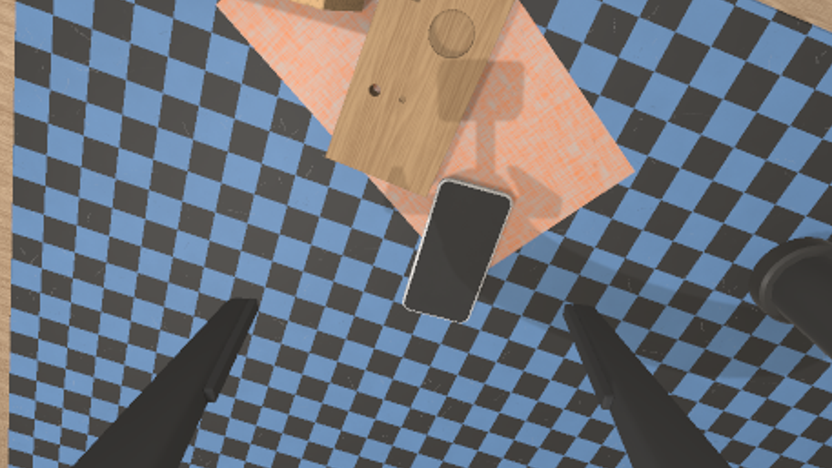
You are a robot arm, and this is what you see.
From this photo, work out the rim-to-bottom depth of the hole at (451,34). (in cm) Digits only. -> 1.0
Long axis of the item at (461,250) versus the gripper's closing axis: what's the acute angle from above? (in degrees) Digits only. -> 76
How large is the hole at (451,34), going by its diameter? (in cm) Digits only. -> 3.7
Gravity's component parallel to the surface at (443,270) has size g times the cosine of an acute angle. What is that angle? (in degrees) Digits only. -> 90
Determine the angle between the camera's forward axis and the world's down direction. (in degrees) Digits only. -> 25
